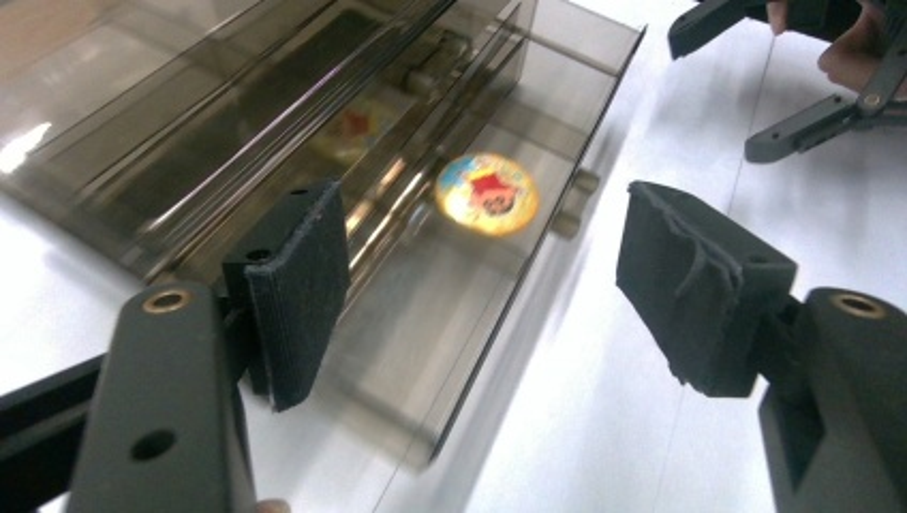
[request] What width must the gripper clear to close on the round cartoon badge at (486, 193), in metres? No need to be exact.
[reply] ~0.04 m
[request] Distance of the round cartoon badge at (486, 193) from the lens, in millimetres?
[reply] ~196 mm
